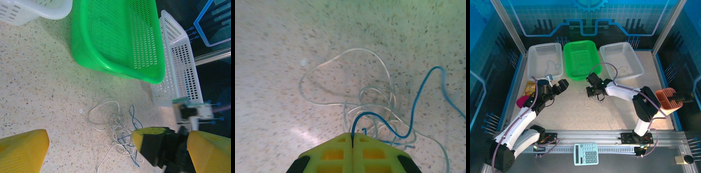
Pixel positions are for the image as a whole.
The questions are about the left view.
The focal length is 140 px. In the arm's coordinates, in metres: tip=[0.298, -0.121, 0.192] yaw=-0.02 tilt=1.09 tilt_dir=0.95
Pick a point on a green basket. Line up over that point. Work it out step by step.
Green basket: pixel (115, 39)
Going straight down, the gripper lands at: (29, 136)
Offset right in the image ≈ 0.171 m
Offset up in the image ≈ 0.265 m
Image right, in the arm's axes = (cos(yaw), sin(yaw)) = (cos(-0.02), sin(-0.02)) = (1.000, -0.020)
Image up, in the arm's axes = (-sin(yaw), cos(yaw)) = (0.020, 1.000)
Move = offset right * image right + offset up * image up = 0.171 * (1.000, -0.020) + 0.265 * (0.020, 1.000) = (0.176, 0.262) m
Goal = tip + move = (0.298, -0.121) + (0.176, 0.262) = (0.474, 0.141) m
Length of the move = sqrt(0.176^2 + 0.262^2) = 0.316 m
Lined up before the move (within 0.02 m)? 0.316 >= 0.02, so no
